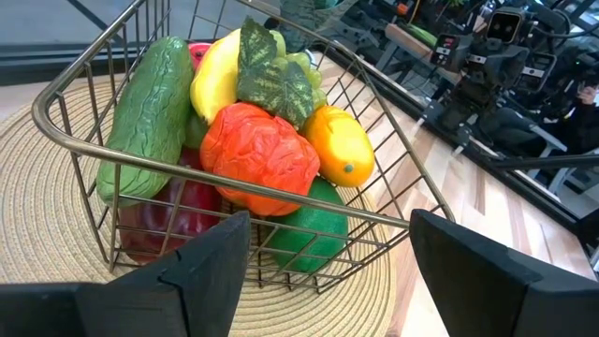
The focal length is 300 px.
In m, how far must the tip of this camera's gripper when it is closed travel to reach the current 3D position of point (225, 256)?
0.043

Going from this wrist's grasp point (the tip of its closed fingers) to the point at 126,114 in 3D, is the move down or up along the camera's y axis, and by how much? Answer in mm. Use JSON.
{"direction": "up", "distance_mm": 52}

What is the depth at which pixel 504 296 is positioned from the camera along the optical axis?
62mm

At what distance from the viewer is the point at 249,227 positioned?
0.101 m

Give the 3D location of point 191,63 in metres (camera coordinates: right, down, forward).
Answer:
(-0.082, -0.081, 0.224)

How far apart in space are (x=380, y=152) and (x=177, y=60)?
0.347 metres

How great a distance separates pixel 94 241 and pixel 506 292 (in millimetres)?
232

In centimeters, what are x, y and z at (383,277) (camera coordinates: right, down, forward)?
(7.9, 10.3, 29.5)

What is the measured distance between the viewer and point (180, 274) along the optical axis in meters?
0.062

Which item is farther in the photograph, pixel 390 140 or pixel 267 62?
pixel 390 140

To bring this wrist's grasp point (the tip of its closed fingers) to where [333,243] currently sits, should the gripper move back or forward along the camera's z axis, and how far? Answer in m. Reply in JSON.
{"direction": "forward", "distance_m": 0.116}

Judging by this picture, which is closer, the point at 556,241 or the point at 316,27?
the point at 316,27

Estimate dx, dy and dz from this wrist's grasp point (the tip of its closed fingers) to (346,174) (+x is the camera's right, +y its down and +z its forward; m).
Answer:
(0.025, -0.017, 0.127)

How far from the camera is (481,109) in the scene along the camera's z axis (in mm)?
657

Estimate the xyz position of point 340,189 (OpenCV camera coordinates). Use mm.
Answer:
(46, 21, 363)

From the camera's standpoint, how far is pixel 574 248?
62.2 cm

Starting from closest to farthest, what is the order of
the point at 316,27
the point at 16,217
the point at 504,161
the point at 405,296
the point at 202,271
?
the point at 202,271, the point at 16,217, the point at 405,296, the point at 316,27, the point at 504,161

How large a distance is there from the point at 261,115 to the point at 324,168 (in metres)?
0.073

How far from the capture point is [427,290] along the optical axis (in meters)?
0.314

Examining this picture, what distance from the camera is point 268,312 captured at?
0.220 m

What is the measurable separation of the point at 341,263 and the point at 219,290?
8.75 inches

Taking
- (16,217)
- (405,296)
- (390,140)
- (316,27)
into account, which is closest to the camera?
(16,217)

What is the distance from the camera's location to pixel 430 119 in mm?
732

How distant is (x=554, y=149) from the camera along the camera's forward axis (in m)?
2.466

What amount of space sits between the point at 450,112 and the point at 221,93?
25.51 inches

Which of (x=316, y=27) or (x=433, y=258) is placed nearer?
(x=433, y=258)
